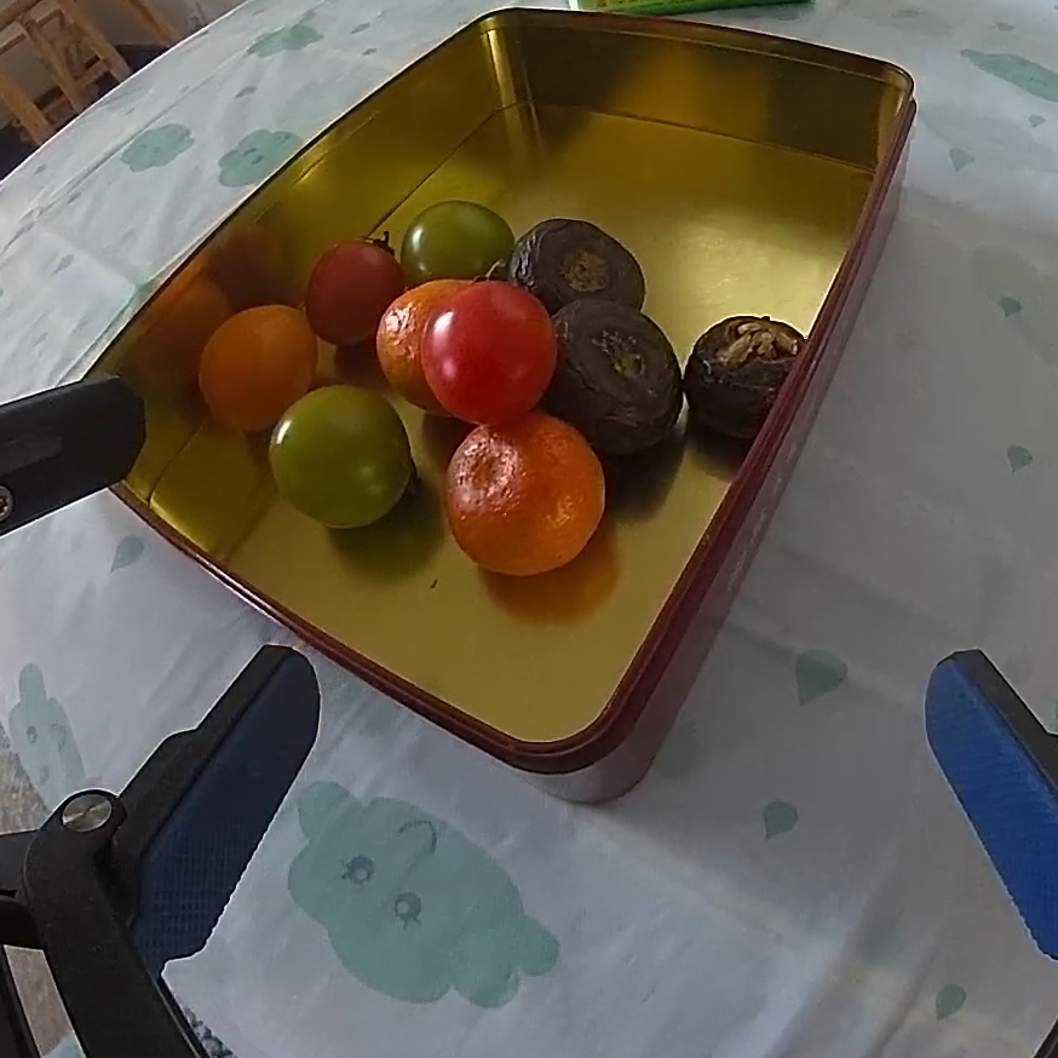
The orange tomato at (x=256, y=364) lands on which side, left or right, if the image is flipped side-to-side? Right.
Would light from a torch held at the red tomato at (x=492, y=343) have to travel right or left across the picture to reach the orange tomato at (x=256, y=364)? Left.
